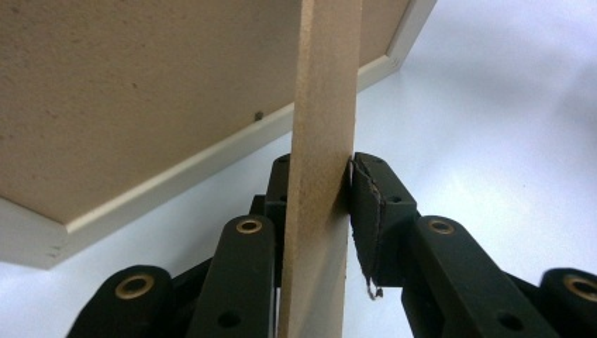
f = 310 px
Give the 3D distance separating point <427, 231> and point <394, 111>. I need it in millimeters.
~158mm

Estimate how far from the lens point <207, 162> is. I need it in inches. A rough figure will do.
~7in

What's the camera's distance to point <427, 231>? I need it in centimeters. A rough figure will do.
~7cm

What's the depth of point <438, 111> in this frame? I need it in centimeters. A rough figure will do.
~22cm

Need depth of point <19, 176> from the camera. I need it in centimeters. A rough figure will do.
~11cm

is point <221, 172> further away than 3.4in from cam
yes

